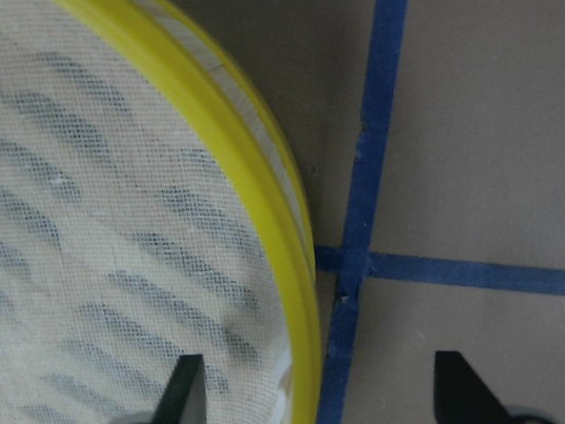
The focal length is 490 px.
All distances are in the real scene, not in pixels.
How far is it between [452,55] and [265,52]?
59 mm

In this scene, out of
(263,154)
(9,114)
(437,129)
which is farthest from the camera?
(437,129)

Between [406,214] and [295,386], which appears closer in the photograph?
[295,386]

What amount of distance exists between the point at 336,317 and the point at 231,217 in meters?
0.065

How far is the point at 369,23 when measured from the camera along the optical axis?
14.9 cm

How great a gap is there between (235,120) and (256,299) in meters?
0.066

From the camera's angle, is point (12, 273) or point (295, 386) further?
point (12, 273)

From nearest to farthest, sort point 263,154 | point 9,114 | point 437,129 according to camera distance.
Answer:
point 263,154, point 9,114, point 437,129

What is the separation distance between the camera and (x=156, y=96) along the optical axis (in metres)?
0.130

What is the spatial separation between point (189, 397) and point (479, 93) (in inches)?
4.92

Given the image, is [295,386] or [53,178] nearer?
[295,386]

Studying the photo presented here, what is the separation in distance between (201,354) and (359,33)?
0.111 m

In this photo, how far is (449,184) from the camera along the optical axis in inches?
6.49

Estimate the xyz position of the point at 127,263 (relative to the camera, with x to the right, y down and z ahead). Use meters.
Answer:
(-0.048, 0.016, 0.151)

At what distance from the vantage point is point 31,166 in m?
0.143

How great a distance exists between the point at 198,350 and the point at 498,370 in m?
0.114

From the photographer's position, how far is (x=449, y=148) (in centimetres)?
16.1

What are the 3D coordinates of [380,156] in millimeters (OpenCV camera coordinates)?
(32, -19, 162)

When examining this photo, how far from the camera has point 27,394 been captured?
169 millimetres

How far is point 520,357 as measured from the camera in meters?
0.186

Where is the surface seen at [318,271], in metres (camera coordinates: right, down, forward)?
(0.013, 0.021, 0.175)

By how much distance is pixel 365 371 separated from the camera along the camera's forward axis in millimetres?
189

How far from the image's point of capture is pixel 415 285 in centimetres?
17.7
